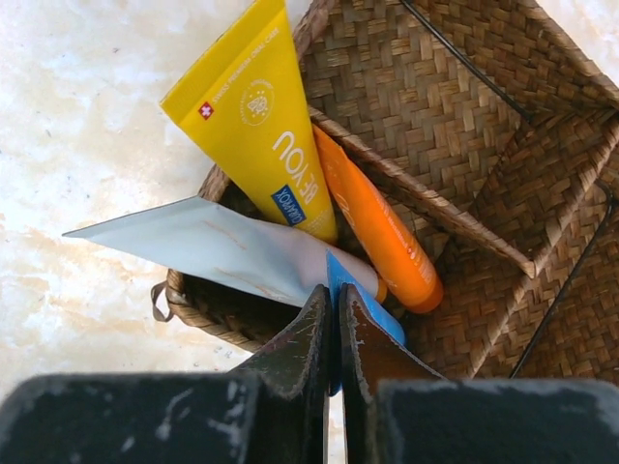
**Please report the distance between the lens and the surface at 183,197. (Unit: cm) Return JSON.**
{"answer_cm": 23.2}

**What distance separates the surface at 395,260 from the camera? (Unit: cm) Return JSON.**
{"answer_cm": 20.6}

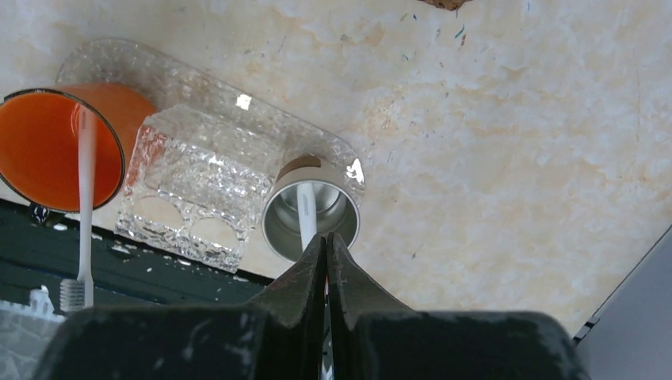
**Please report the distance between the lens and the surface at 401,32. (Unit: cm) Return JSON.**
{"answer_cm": 30.4}

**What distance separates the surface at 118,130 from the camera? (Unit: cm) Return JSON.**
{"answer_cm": 23.3}

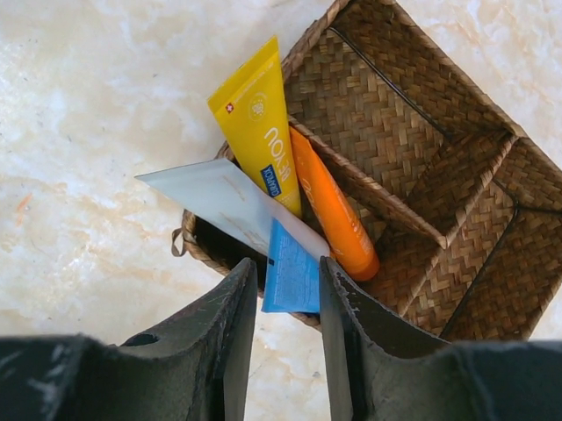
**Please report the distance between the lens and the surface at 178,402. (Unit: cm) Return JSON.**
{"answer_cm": 5.2}

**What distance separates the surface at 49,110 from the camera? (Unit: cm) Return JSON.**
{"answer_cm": 25.7}

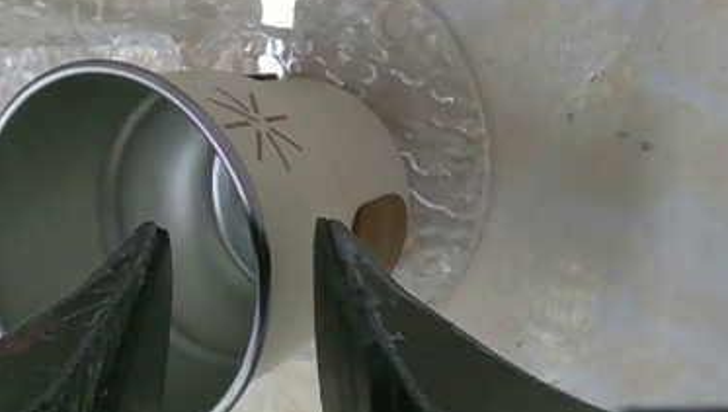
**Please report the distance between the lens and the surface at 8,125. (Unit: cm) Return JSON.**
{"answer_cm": 17.3}

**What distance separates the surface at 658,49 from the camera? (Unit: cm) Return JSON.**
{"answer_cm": 19.7}

